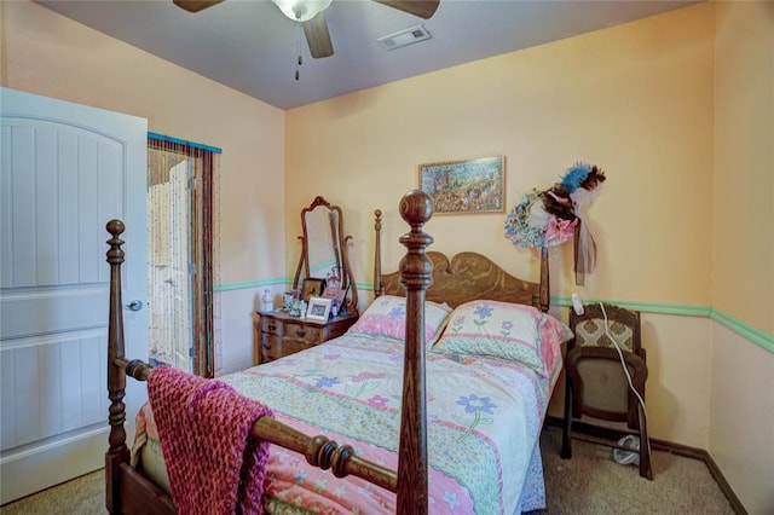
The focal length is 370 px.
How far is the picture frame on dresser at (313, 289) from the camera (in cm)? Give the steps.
Edges: (301, 289), (324, 289)
Real size ≈ 21.7 cm
Size in pixels = 324 - 301 = 23 px
Distance = focal length · real size / size in pixels = 370 · 21.7 / 23 = 349.1 cm
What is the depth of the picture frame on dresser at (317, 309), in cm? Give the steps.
Edges: (322, 297), (317, 321)
Real size ≈ 20.5 cm
Size in pixels = √((322 - 317)² + (321 - 297)²) = 25 px
Distance = focal length · real size / size in pixels = 370 · 20.5 / 25 = 303.4 cm
